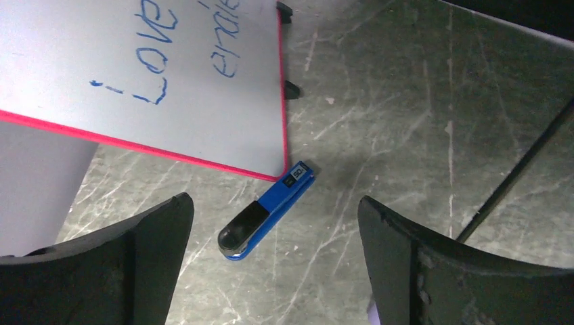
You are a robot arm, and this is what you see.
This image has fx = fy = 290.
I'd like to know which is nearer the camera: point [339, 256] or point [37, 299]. point [37, 299]
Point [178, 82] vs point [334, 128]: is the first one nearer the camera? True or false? true
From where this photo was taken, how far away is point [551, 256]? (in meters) 0.360
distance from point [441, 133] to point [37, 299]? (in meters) 0.462
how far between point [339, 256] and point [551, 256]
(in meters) 0.264
